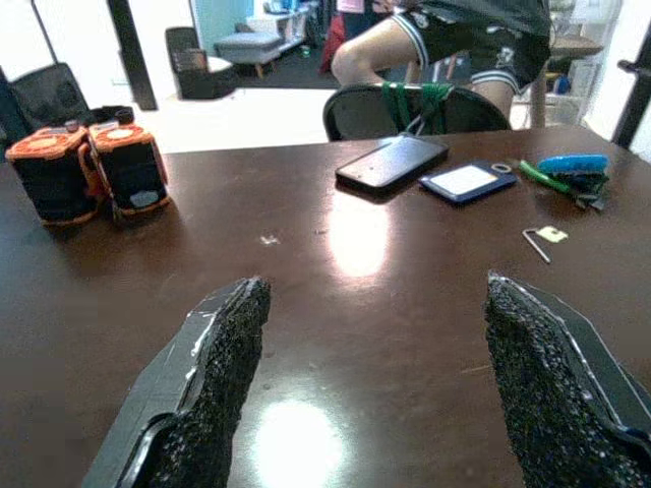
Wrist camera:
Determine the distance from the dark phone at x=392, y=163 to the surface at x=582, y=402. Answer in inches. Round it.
About 20 inches, straight-line.
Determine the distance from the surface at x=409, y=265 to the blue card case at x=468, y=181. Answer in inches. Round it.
About 7 inches, straight-line.
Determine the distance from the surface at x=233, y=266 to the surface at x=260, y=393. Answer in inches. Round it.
About 6 inches, straight-line.
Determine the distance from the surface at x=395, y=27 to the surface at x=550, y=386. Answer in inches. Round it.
About 50 inches, straight-line.
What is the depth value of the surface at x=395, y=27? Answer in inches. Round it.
About 46 inches from the camera.
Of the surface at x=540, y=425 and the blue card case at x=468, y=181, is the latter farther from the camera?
yes
